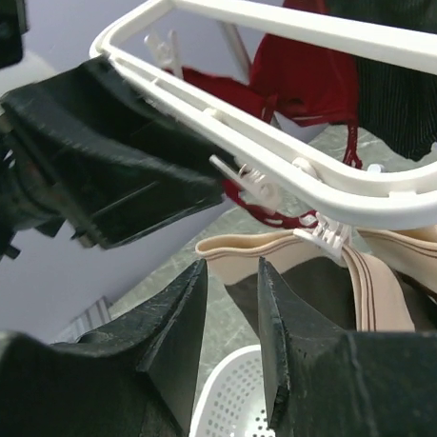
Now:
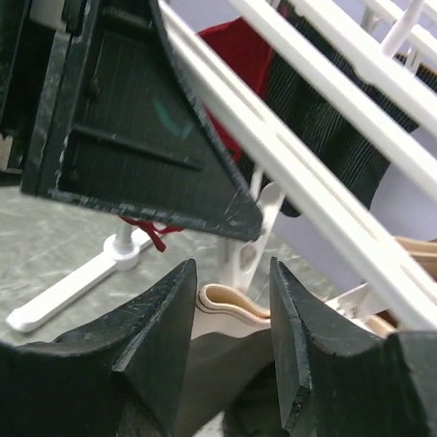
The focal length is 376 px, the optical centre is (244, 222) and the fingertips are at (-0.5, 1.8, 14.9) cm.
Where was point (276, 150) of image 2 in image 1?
[215, 127]
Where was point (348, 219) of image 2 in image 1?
[269, 154]
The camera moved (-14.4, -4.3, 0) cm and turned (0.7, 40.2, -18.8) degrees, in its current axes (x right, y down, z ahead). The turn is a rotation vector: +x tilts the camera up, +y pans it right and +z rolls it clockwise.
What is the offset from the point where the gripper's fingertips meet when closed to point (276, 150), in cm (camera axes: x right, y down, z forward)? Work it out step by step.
Same point in image 1: (215, 127)
Lens distortion: small
With the camera's turn undone = (215, 127) rotated by (-0.7, -40.2, 18.8) degrees = (-66, 40)
Parallax in x = -66 − 276 = -342 px
Pixels from centre = -66 − 244 = -310 px
Depth = (focal length × move right − pixels from centre × move ahead) ÷ parallax = (376 × (-14.4) − (-310) × 0) ÷ (-342) = (-5414.4 − 0) ÷ (-342) = -5414.4 ÷ (-342) = 15.8 cm
Right of the camera = (x − centre x) × depth ÷ focal length = (276 − 244) × 15.8 ÷ 376 = 1.3 cm
Down from the camera = (y − centre y) × depth ÷ focal length = (150 − 222) × 15.8 ÷ 376 = -3.0 cm
From the fingertips = (right, down, depth) − fingertips = (1.3, -3.0, 15.8) − (-0.5, 1.8, 14.9) = (1.8, -4.8, 0.9) cm
Between the fingers? no
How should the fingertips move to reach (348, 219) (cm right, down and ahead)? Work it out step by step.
Same point in image 1: (269, 154)
Lens distortion: small
With the camera's turn undone = (269, 154) rotated by (-0.7, -40.2, 18.8) degrees = (2, 109)
Parallax in x = 2 − 348 = -346 px
Pixels from centre = 2 − 244 = -242 px
Depth = (focal length × move right − pixels from centre × move ahead) ÷ parallax = (376 × (-14.4) − (-242) × 0) ÷ (-346) = (-5414.4 − 0) ÷ (-346) = -5414.4 ÷ (-346) = 15.6 cm
Right of the camera = (x − centre x) × depth ÷ focal length = (348 − 244) × 15.6 ÷ 376 = 4.3 cm
Down from the camera = (y − centre y) × depth ÷ focal length = (219 − 222) × 15.6 ÷ 376 = -0.1 cm
From the fingertips = (right, down, depth) − fingertips = (4.3, -0.1, 15.6) − (-0.5, 1.8, 14.9) = (4.8, -1.9, 0.7) cm
Between the fingers? no
